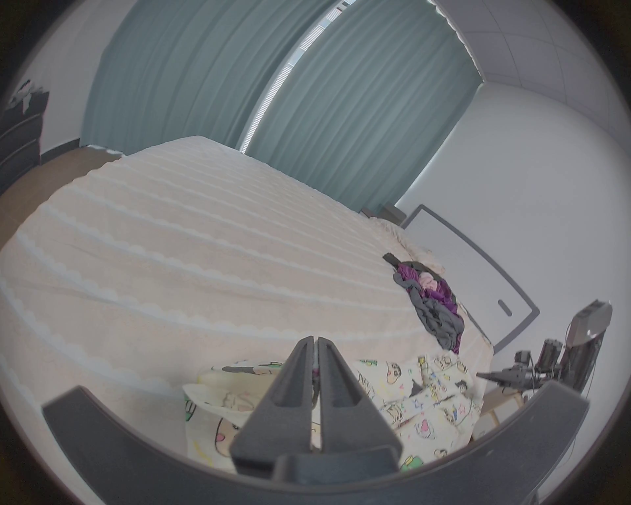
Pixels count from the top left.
Can you tell if the spot at pixel <369, 211> is closer to the camera than the spot at pixel <292, 122>? True or false?
Answer: False
Using depth, how far is the spot at pixel <292, 122> from the spot at pixel <253, 120>? A rough figure will do.
Answer: 303 millimetres
Find the depth of the spot at pixel <402, 139>. A rough figure will do.
Answer: 1412 millimetres
Tell me if the spot at pixel <253, 120> is beyond 2000 millimetres from the camera. True or false?
Answer: False
hey which is further back, the spot at pixel <203, 195> or the spot at pixel <300, 227>
Answer: The spot at pixel <300, 227>
What's the range from the camera to the spot at pixel <451, 269>? A rough figure will do.
Answer: 1225 millimetres
